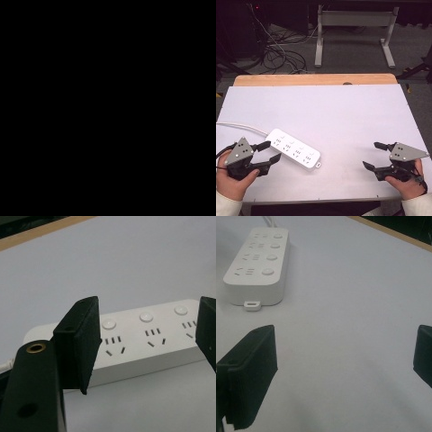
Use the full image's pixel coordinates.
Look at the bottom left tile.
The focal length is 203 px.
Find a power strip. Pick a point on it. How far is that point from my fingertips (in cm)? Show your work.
Where the fingertips would meet: at (153, 324), depth ≈ 11.2 cm
Power strip: at (142, 332), depth ≈ 21.4 cm
Ahead = object depth - fingertip depth = 21.4 - 11.2 = 10.2 cm
Right of the fingertips ≈ -0.2 cm
Down from the fingertips ≈ 1.0 cm
Distance = √(ahead² + right² + down²) = √(10.2² + (-0.2)² + 1.0²) = 10.3 cm
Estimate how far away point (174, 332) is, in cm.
21.4
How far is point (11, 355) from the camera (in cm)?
23.0
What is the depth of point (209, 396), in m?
0.198
